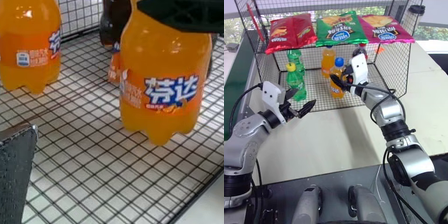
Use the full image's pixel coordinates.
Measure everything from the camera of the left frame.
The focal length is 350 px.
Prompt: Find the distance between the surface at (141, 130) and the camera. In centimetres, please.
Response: 30.6 cm.

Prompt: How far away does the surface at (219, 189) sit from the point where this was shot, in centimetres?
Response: 25.5 cm.

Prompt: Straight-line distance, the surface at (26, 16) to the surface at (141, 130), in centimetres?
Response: 14.3 cm.

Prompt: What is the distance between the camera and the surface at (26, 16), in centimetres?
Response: 30.9 cm.

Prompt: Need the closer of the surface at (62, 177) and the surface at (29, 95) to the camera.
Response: The surface at (62, 177).

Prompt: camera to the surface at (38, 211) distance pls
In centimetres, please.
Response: 23.8 cm.

